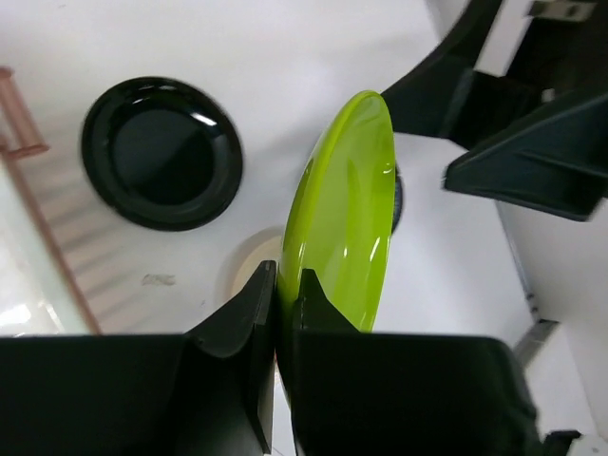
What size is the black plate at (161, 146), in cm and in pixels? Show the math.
Actual size ≈ 14.6 cm
Edges: (128, 220), (194, 89)
Size in the image = √((194 - 128)² + (220 - 89)²) = 147 px
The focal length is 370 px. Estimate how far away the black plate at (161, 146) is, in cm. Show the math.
Distance = focal length × actual size / size in the image = 370 × 14.6 / 147 = 36.7 cm
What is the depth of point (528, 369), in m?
0.66
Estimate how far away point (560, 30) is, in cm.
21.2
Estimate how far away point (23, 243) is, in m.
0.17
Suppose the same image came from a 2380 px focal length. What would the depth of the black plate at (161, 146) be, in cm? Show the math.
Distance = focal length × actual size / size in the image = 2380 × 14.6 / 147 = 236.4 cm
